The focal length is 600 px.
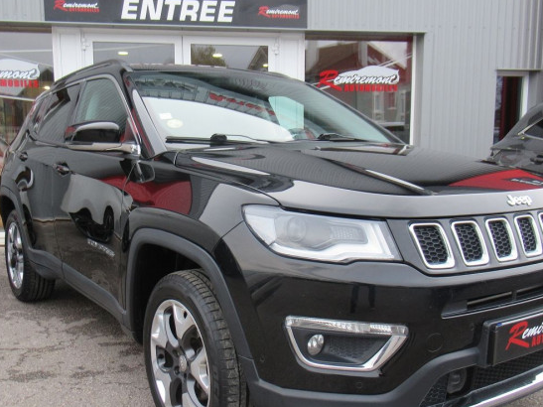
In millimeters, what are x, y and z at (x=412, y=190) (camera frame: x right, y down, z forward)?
(499, -46, 2153)

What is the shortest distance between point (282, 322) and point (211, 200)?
580 mm

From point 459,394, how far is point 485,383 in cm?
14

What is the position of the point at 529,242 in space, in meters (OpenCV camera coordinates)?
(0.98, 0.15, 2.32)

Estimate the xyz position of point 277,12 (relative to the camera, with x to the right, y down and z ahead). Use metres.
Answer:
(0.07, -2.53, 8.14)

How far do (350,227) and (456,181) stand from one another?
566 mm

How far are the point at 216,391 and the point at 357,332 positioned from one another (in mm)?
617

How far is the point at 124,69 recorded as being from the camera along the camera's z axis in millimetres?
3353

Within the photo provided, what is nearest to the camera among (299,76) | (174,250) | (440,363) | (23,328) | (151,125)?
(440,363)

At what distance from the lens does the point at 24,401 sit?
2.99m

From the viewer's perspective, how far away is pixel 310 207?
6.80 ft

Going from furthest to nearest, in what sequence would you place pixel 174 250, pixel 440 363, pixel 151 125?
pixel 151 125
pixel 174 250
pixel 440 363

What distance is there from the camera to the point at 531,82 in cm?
908

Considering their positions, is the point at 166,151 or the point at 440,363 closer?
the point at 440,363

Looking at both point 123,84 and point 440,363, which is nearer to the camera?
point 440,363

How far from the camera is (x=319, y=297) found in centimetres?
197

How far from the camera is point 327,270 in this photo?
1976 mm

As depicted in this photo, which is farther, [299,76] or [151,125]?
[299,76]

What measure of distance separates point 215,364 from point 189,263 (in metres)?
0.65

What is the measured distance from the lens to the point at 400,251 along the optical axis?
200 cm

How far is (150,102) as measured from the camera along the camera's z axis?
3.08 metres

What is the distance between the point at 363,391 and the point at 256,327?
421 mm

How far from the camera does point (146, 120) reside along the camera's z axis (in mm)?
2967
